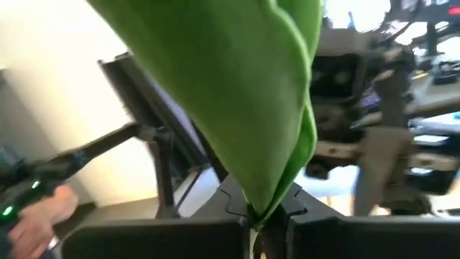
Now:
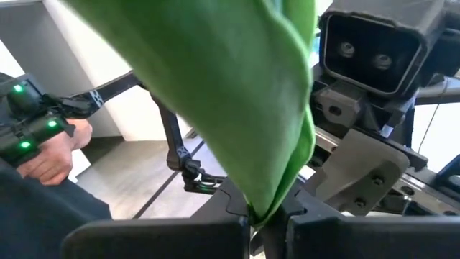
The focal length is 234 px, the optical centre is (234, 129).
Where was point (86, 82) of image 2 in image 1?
[51, 150]
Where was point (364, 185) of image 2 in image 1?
moved
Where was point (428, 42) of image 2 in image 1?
moved
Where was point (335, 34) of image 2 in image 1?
moved
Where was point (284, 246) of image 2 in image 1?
on the gripper
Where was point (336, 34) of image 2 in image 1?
moved
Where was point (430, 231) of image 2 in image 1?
on the gripper
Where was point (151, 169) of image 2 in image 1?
hidden
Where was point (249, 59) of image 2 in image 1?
moved
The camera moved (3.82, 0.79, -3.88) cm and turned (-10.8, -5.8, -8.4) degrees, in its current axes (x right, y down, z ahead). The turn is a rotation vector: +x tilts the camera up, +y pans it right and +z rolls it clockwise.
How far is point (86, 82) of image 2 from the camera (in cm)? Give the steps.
Match in image 1: (51, 150)
Lens distortion: small
With the camera's turn undone = (51, 150) rotated by (10.8, 5.8, 8.4) degrees = (87, 82)
Shift in x = 87 - 86 = 1 px, too small to triangulate
Depth by eye ~ 345.2 cm
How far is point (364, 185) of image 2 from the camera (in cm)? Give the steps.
Match in image 1: it moved, so can't triangulate
Depth by eye ~ 12.4 cm
